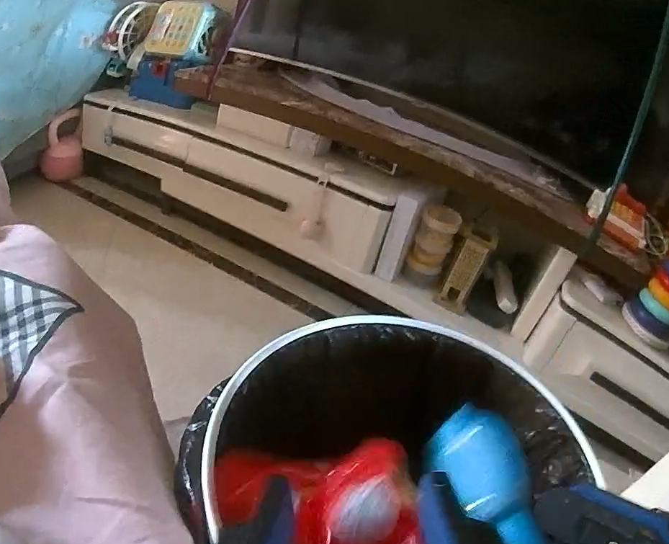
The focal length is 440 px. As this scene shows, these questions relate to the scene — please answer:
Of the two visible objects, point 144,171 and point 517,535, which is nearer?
point 517,535

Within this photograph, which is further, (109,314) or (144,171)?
(144,171)

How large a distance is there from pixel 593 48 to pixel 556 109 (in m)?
0.19

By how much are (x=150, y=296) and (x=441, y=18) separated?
3.159 feet

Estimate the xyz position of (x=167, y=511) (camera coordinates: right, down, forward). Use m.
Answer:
(-0.071, 0.094, 0.154)

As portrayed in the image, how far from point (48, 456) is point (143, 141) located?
49.65 inches

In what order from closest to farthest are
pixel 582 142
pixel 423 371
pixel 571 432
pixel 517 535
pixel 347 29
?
pixel 517 535 → pixel 571 432 → pixel 423 371 → pixel 582 142 → pixel 347 29

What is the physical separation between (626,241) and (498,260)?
1.279 ft

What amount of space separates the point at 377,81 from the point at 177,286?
719 millimetres

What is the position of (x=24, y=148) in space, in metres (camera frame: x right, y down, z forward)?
(-1.053, -0.494, 1.226)

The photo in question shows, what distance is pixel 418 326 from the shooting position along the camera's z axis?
0.848 feet

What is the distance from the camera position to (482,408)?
0.25 meters

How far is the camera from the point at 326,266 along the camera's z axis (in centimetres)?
108.9

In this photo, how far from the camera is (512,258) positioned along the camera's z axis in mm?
1163

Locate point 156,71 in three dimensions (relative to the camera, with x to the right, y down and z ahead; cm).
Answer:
(-54.6, -65.2, 121.9)

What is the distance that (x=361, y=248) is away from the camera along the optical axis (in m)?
1.02

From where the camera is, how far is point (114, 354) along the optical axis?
233mm

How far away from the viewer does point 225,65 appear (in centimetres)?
121.5

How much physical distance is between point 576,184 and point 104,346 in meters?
1.08

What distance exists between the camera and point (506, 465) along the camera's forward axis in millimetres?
173

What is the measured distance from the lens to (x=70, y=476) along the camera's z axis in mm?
151

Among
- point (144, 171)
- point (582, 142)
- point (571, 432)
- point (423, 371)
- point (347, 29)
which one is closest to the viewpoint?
point (571, 432)

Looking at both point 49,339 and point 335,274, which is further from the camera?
point 335,274
